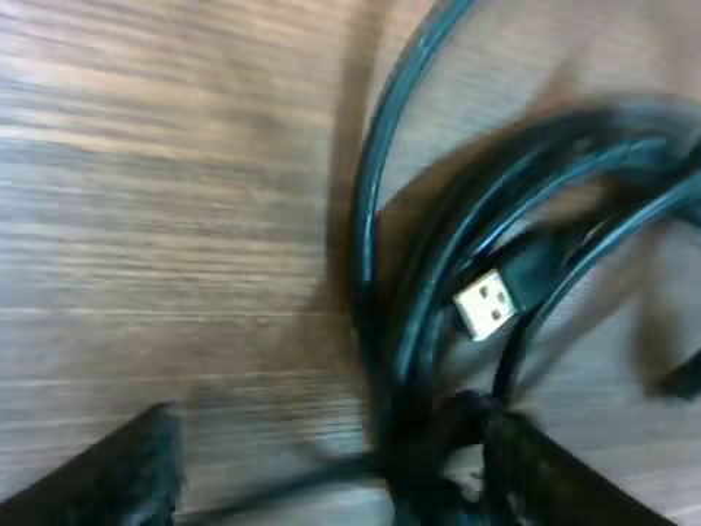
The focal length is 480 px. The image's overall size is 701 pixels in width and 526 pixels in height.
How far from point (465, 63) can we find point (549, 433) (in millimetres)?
119

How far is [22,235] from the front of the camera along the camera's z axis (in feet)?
0.279

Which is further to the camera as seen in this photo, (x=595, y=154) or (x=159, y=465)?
(x=595, y=154)

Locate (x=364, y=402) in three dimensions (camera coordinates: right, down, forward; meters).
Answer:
(0.004, 0.037, 0.125)

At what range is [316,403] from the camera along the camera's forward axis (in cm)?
11.9

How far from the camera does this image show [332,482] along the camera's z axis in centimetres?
12.6

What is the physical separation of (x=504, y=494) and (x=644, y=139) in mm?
94

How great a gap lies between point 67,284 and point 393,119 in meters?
0.075

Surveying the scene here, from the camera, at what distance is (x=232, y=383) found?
0.108 meters

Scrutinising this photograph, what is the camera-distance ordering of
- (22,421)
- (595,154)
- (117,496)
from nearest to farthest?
1. (117,496)
2. (22,421)
3. (595,154)

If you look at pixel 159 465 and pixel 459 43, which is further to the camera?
pixel 459 43

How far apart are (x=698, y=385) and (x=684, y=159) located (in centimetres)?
9.1

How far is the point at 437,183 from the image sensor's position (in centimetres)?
11.8

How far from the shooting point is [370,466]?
13.0 cm

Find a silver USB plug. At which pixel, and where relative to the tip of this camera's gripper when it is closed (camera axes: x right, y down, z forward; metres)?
(487, 304), offset (0.036, -0.024, 0.019)

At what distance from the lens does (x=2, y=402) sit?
0.295 ft

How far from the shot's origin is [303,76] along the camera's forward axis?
0.099 m

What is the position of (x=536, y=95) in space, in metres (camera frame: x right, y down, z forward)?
(0.048, -0.044, 0.124)
